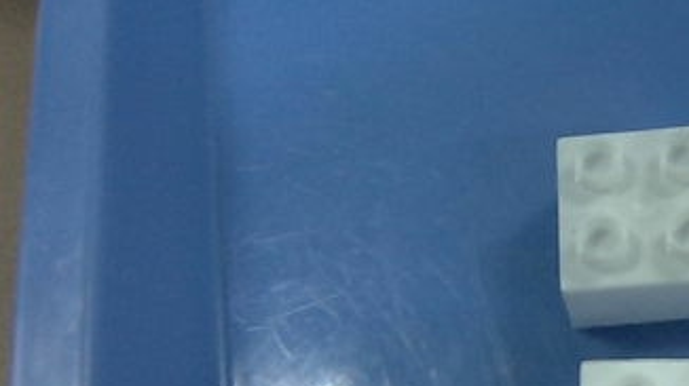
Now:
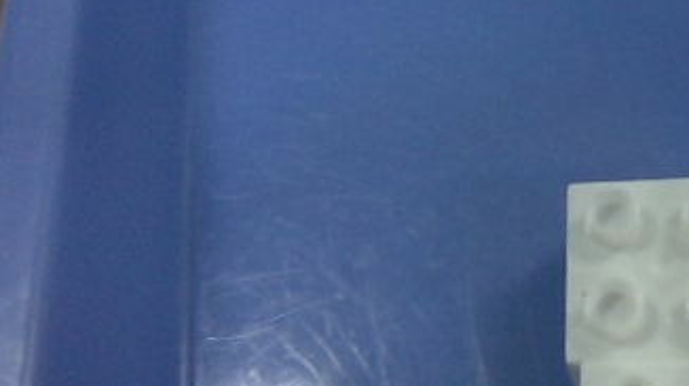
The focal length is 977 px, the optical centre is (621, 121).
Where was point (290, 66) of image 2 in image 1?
[301, 48]
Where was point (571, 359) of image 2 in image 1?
[567, 287]
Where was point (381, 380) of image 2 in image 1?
[398, 321]
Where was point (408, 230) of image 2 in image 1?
[416, 190]
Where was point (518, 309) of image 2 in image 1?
[518, 254]
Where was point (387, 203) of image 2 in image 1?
[396, 167]
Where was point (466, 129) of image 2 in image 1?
[464, 99]
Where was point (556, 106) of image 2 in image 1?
[546, 75]
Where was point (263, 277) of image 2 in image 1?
[286, 236]
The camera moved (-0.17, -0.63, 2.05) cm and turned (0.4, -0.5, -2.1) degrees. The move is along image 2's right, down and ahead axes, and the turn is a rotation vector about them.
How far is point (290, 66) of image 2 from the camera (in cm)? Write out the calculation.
Same point in image 1: (301, 48)
Lens distortion: small
Corrected for the turn = (301, 48) rotated by (-0.4, 0.5, 2.1) degrees = (313, 44)
Shift in x = 313 - 290 = 23 px
Pixels from centre = 313 - 621 = -308 px
Depth = (focal length * move right - pixels from centre * move ahead) / shift = (977 * (-0.17) - (-308) * 2.05) / 23 = (-166.09 - (-631.4)) / 23 = 465.31 / 23 = 20.2 cm
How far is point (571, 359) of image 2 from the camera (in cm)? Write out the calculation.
Same point in image 1: (567, 287)
Lens distortion: small
Corrected for the turn = (567, 287) rotated by (-0.4, 0.5, 2.1) degrees = (569, 292)
Shift in y = 292 - 359 = -67 px
Pixels from centre = 292 - 121 = 171 px
Depth = (focal length * move down - pixels from centre * move ahead) / shift = (977 * (-0.63) - 171 * 2.05) / (-67) = (-615.51 - 350.55) / (-67) = -966.06 / (-67) = 14.4 cm
